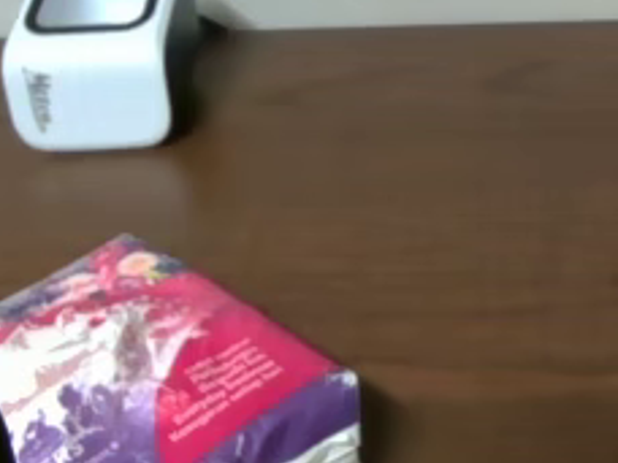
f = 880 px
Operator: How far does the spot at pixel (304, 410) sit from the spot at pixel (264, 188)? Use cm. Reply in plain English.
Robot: It's about 21.1 cm.
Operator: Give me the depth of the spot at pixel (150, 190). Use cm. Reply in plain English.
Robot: 46.7 cm, roughly.
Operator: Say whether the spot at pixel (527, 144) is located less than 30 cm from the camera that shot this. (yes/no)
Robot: no
